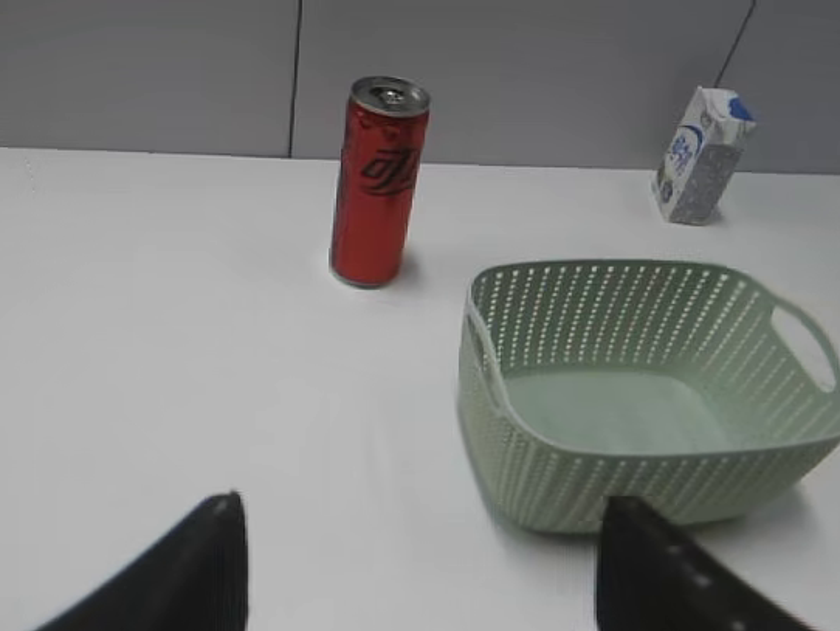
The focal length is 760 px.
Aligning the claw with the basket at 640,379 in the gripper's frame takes 15.9 centimeters to the right and 13.9 centimeters down.
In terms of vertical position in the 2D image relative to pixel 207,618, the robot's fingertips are further up.
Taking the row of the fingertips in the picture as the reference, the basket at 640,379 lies above it.
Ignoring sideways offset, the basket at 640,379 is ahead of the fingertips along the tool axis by 38.7 centimeters.
